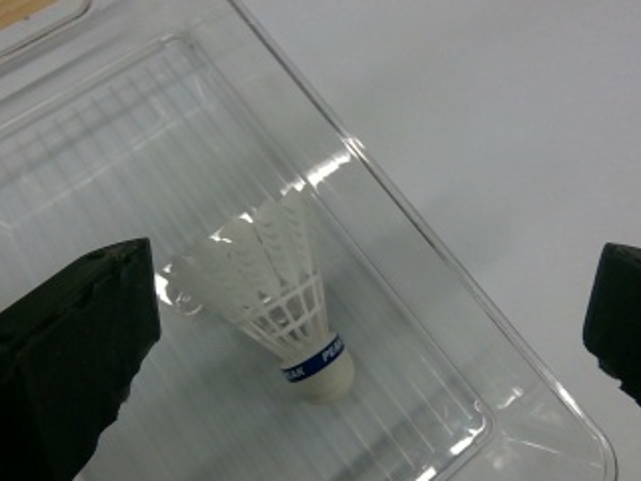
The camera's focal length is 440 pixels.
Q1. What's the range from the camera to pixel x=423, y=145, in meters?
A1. Around 0.219 m

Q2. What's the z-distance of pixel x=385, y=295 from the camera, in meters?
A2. Around 0.199 m

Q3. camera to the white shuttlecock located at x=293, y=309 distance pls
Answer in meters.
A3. Around 0.193 m

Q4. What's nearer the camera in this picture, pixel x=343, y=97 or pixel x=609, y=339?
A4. Pixel x=609, y=339

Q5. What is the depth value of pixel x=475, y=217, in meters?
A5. Around 0.209 m

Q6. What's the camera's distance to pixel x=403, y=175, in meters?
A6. Around 0.215 m

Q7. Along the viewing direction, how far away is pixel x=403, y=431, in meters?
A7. Around 0.182 m

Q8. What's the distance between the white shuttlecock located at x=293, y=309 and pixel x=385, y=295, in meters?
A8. Around 0.042 m

